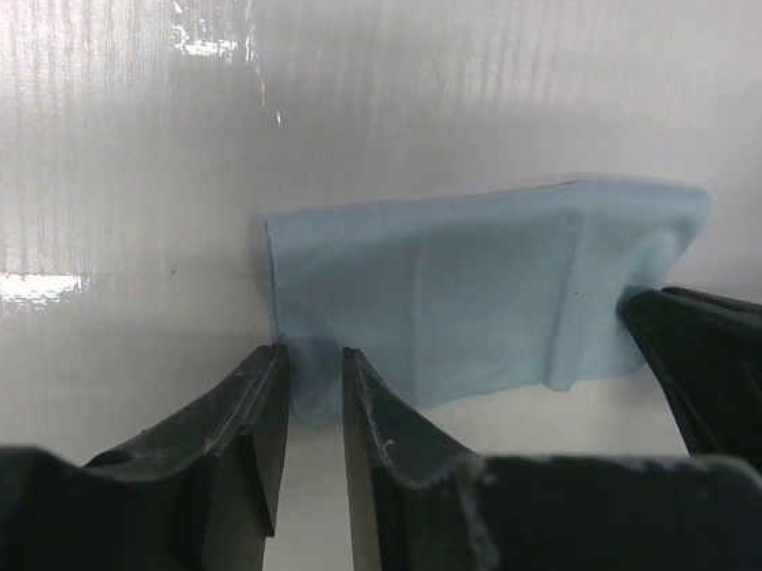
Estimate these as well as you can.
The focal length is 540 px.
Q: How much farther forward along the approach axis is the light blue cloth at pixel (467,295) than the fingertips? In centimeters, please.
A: About 2 cm.
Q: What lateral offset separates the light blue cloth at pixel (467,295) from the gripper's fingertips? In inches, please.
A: Best guess: 2 in to the right.
